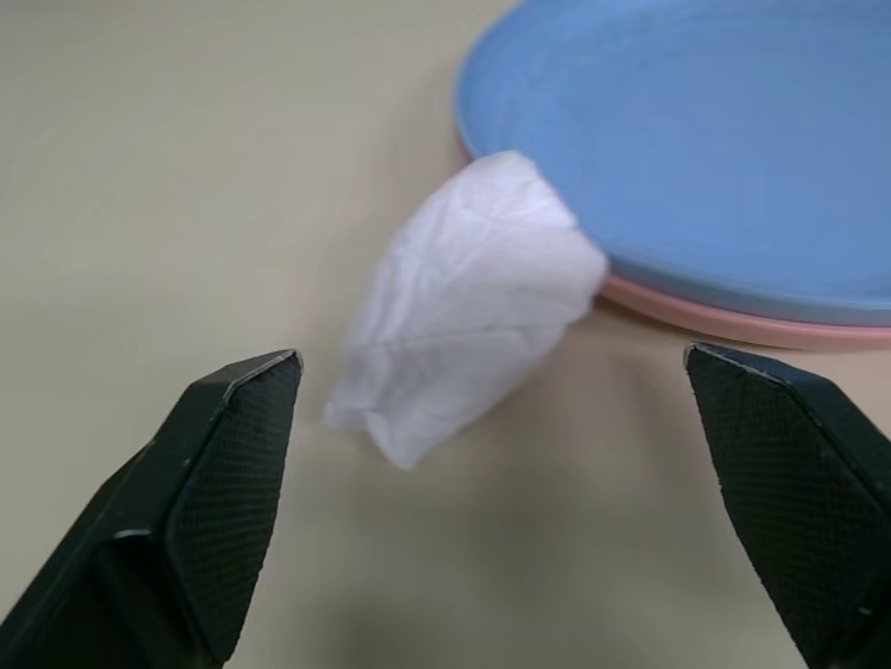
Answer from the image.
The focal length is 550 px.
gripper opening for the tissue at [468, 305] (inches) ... 1.6
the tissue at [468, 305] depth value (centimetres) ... 11.8
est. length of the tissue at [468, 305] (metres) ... 0.072
